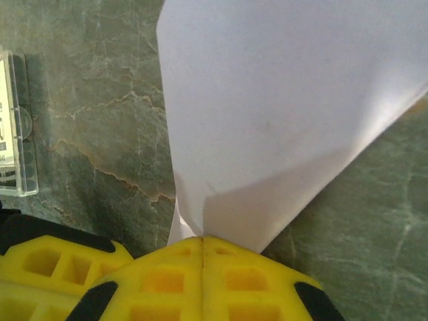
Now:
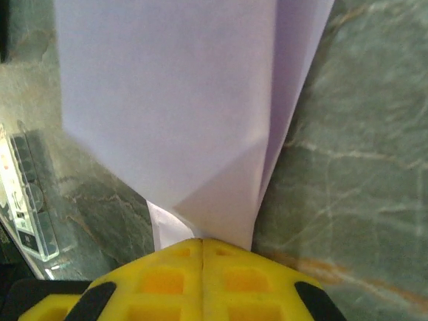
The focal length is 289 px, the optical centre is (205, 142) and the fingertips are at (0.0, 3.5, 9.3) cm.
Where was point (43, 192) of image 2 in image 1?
[33, 119]
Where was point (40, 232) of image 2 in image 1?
[22, 163]
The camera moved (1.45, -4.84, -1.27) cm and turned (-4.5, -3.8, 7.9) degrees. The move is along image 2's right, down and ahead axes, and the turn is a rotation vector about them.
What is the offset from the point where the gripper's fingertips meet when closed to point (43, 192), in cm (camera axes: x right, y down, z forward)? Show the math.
In image 1: (33, 119)
Lens distortion: small
Corrected for the turn = (33, 119) rotated by (4.5, 3.8, -7.9) degrees = (54, 119)
Disparity in y = 119 - 192 = -73 px
Pixels from centre = 119 - 142 = -23 px
Depth = (focal length * move down - pixels from centre * move ahead) / disparity = (289 * (-4.84) - (-23) * (-1.27)) / (-73) = (-1398.76 - 29.21) / (-73) = -1427.97 / (-73) = 19.6 cm
Right of the camera = (x - centre x) * depth / focal length = (43 - 205) * 19.6 / 289 = -11.0 cm
Down from the camera = (y - centre y) * depth / focal length = (192 - 142) * 19.6 / 289 = 3.4 cm
From the fingertips = (right, down, depth) - fingertips = (-11.0, 3.4, 19.6) - (0.0, 3.5, 9.3) = (-11.0, -0.1, 10.3) cm
If I closed now, would that point be between the fingertips? no
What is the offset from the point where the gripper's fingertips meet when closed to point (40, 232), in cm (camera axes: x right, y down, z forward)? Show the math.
In image 1: (22, 163)
Lens distortion: small
Corrected for the turn = (22, 163) rotated by (4.5, 3.8, -7.9) degrees = (52, 163)
Disparity in y = 163 - 232 = -69 px
Pixels from centre = 163 - 142 = 21 px
Depth = (focal length * move down - pixels from centre * move ahead) / disparity = (289 * (-4.84) - 21 * (-1.27)) / (-69) = (-1398.76 - (-26.67)) / (-69) = -1372.09 / (-69) = 19.9 cm
Right of the camera ~ -11.5 cm
Down from the camera ~ 6.3 cm
From the fingertips = (right, down, depth) - fingertips = (-11.5, 6.3, 19.9) - (0.0, 3.5, 9.3) = (-11.5, 2.8, 10.6) cm
If I closed now, would that point be between the fingertips? no
